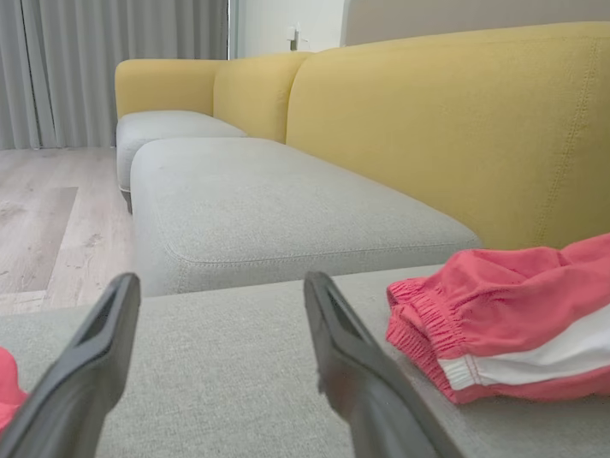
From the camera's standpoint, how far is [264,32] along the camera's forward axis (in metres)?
2.659

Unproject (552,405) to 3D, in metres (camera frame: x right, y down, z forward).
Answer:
(0.157, 0.114, 0.292)

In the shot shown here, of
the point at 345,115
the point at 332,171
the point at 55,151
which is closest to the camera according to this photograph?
the point at 332,171

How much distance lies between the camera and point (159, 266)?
609 mm

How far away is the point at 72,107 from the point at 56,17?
644 mm

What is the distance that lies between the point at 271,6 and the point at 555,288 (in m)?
2.645

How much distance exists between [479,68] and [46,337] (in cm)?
86.3

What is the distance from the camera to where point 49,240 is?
1.370 metres

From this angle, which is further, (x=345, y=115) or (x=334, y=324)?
(x=345, y=115)

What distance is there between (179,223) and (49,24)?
313.0 cm

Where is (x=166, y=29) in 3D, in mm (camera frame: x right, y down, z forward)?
(-1082, -1576, 3209)

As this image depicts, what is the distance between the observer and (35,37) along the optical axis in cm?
282.0

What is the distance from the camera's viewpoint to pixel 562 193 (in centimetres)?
75.1

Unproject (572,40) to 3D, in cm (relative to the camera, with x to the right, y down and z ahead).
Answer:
(40.9, -29.1, 73.8)

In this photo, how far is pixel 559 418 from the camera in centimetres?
28.1

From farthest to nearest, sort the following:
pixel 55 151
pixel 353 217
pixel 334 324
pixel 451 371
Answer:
pixel 55 151
pixel 353 217
pixel 451 371
pixel 334 324

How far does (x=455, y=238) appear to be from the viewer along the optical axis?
0.767 m

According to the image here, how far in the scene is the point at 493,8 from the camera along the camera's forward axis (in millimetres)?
1220

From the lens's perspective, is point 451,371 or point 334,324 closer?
point 334,324

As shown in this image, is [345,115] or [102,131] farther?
[102,131]

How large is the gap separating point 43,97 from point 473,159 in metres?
3.252

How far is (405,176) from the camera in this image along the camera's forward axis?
1.033 meters

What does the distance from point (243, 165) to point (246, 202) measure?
0.293m
